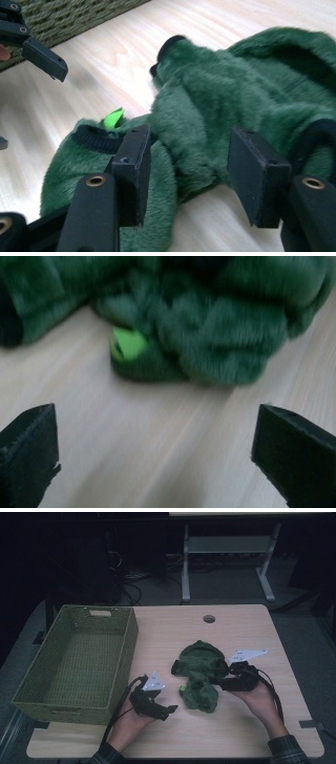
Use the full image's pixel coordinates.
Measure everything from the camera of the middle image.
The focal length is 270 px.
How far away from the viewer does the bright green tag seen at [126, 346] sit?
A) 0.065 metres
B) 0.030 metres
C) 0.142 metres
C
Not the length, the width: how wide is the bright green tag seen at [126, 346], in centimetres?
1.9 centimetres
